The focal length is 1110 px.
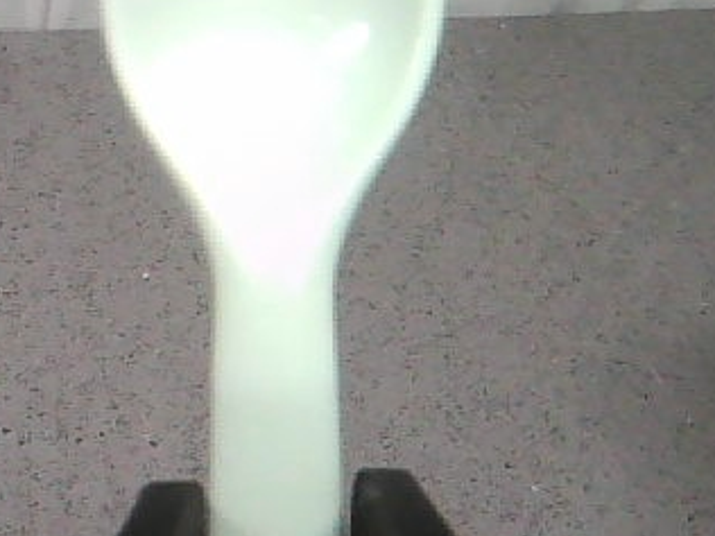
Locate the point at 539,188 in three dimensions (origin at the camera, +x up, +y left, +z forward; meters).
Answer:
(0.047, -0.108, 0.677)

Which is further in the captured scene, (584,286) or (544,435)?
(584,286)

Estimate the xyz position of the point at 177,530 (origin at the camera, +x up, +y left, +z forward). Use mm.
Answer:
(-23, 16, 98)

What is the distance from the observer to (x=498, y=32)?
2.557 ft

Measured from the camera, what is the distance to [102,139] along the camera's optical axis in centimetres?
60.3

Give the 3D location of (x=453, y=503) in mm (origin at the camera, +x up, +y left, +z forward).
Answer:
(-106, -43, 507)

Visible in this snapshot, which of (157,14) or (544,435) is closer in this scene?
(157,14)

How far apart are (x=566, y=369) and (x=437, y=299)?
0.075 metres

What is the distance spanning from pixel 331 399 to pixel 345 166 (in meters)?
0.027

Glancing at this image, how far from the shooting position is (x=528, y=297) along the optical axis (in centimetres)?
61.2

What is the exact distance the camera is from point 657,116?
0.763m

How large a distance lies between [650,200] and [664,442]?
18.6 centimetres

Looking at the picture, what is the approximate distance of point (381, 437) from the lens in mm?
521

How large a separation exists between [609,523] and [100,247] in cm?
27.7

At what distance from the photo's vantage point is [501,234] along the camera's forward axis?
641mm

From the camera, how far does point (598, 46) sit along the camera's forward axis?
31.49 inches

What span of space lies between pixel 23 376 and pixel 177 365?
7.1cm

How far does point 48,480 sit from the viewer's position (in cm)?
45.7

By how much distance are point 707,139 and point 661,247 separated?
0.125m

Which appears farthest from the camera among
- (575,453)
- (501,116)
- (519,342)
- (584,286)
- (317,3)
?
(501,116)

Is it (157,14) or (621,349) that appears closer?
(157,14)

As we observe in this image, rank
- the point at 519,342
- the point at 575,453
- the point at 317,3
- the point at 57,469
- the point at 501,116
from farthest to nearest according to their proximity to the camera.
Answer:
the point at 501,116, the point at 519,342, the point at 575,453, the point at 57,469, the point at 317,3

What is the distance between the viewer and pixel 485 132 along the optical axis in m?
0.702
